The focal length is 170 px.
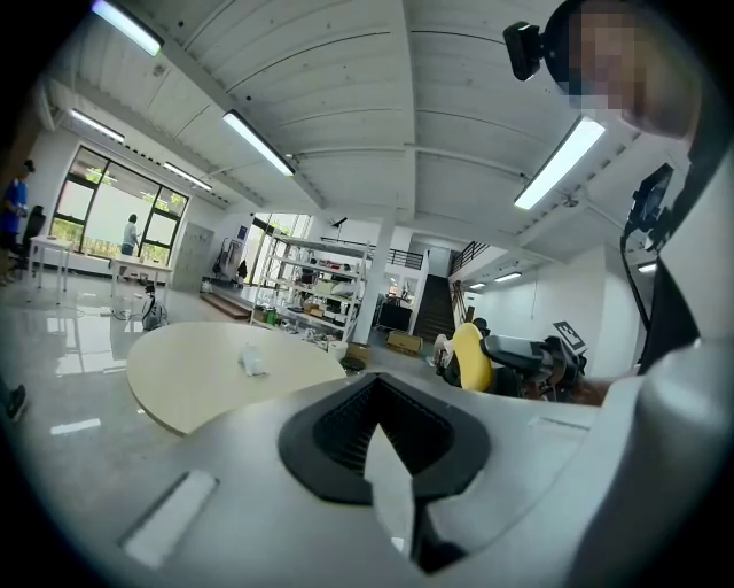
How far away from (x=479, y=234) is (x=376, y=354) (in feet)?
9.57

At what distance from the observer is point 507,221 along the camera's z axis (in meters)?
2.42

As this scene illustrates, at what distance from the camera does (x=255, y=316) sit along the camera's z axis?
301.8cm

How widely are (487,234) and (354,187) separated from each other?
102.21 inches

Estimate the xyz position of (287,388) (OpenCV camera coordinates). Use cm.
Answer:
(-33.2, 37.9, 58.6)

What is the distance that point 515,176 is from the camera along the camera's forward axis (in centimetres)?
149.0

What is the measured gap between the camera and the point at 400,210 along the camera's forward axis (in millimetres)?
3180

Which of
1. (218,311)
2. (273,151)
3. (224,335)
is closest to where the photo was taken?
(224,335)

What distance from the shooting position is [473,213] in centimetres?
258.9

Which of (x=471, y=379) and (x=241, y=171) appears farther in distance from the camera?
(x=241, y=171)

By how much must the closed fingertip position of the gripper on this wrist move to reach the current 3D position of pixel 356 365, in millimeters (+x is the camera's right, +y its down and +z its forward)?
(-240, 995, 2221)

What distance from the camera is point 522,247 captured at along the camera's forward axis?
2.59 metres

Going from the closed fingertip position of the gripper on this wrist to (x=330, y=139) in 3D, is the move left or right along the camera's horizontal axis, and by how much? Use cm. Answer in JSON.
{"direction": "left", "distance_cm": 54.0}

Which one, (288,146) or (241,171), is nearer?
(288,146)

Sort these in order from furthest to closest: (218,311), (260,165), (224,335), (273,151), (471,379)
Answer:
1. (218,311)
2. (260,165)
3. (273,151)
4. (224,335)
5. (471,379)

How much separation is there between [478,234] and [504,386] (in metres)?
3.45

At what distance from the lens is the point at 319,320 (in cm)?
274.0

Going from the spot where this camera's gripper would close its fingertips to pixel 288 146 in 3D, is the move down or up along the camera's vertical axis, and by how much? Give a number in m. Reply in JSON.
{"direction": "up", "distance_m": 2.152}

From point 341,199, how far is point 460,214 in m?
2.35

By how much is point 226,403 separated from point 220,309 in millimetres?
4243

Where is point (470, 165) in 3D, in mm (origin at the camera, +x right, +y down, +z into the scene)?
(1183, -1516, 1660)

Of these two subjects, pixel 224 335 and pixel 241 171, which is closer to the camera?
pixel 224 335

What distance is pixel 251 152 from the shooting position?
2042 mm

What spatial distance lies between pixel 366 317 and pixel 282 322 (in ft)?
5.48

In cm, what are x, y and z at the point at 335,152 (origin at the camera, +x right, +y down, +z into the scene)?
(-51.8, -194.4, 201.3)

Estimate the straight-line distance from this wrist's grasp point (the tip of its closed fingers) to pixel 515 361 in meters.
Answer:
0.15

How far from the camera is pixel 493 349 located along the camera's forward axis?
16.2 cm
